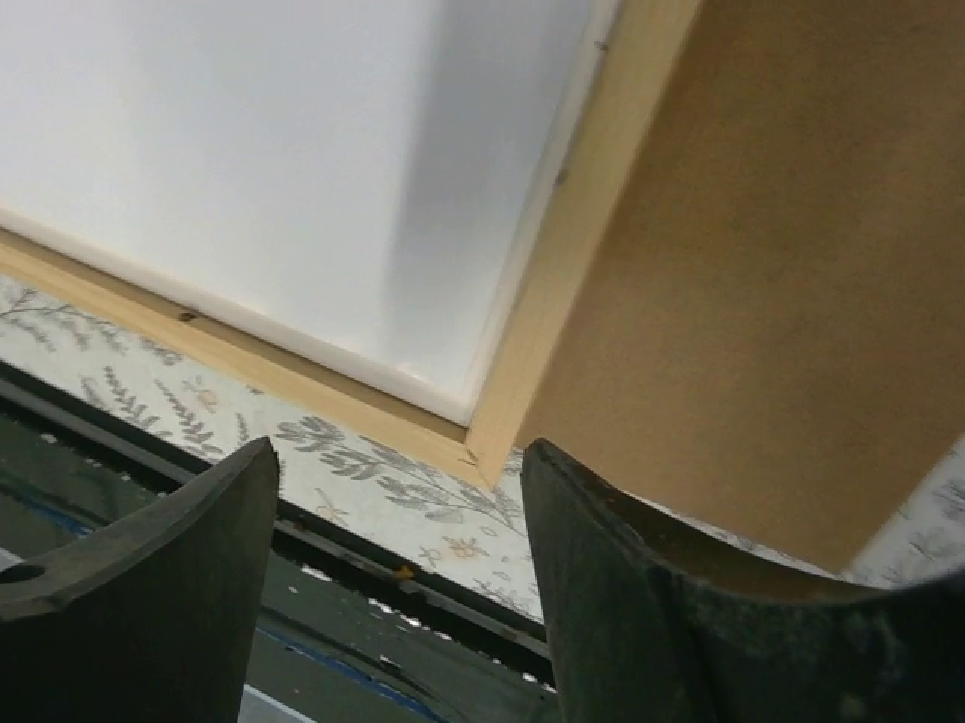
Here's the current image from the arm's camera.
Input: To grab the brown backing board at (801, 327), do I steer left or right?
Output: Right.
Input: How far ahead of the fingertips is the brown backing board at (801, 327), measured along the gripper's pointing direction?
Output: ~44 mm.
